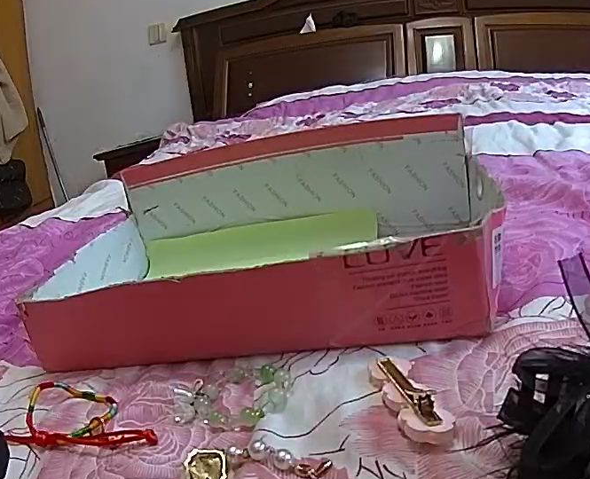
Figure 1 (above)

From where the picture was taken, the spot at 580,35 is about 1.718 metres away.
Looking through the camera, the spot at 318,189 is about 0.398 metres away.
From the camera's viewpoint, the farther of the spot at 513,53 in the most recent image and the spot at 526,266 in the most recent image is the spot at 513,53 in the most recent image.
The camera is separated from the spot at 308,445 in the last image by 0.190 metres.
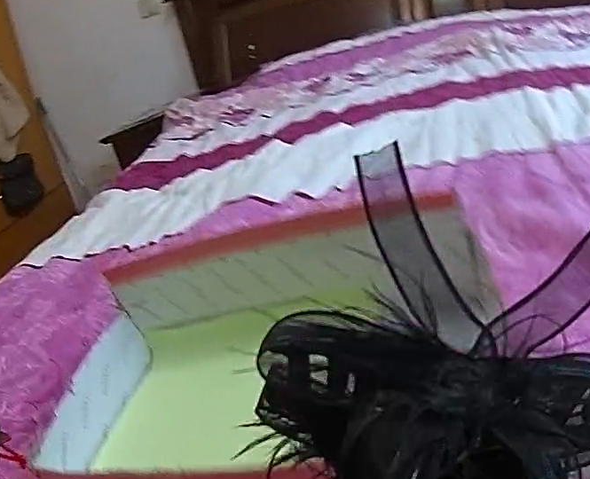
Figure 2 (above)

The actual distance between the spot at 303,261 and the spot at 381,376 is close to 0.254 metres.
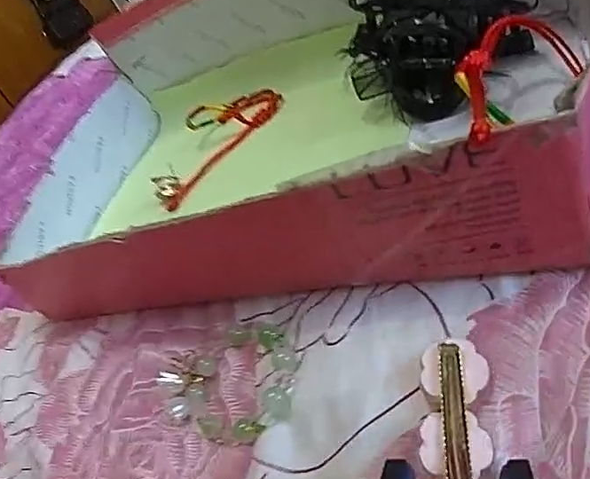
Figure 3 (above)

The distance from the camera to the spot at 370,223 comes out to 0.144 metres.
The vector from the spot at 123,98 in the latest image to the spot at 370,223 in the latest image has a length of 0.258 metres.
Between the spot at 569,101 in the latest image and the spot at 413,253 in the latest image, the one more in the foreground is the spot at 569,101 in the latest image.
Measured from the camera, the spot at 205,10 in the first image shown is 2.135 metres away.
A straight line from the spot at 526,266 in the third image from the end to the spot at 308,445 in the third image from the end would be 0.171 metres long.
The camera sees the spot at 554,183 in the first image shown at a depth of 0.400 metres.
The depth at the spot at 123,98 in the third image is 0.342 metres.
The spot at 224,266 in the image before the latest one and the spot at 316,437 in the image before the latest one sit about 0.276 metres from each other.
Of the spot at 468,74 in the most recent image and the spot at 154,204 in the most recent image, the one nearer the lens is the spot at 468,74 in the most recent image.
